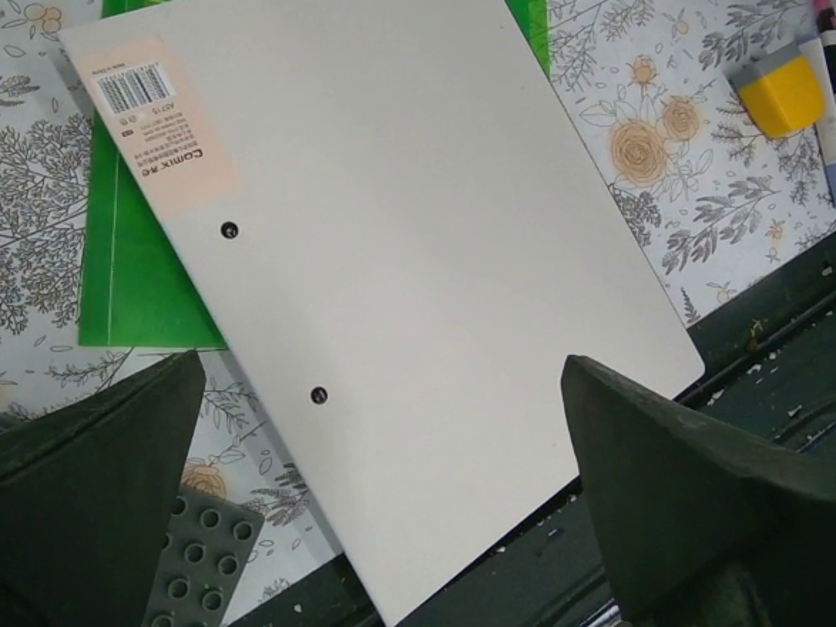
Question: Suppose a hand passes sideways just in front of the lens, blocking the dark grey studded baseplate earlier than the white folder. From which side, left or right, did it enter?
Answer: Left

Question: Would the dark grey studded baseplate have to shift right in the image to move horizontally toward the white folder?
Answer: Yes

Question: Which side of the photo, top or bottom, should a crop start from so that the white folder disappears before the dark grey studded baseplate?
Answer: Top

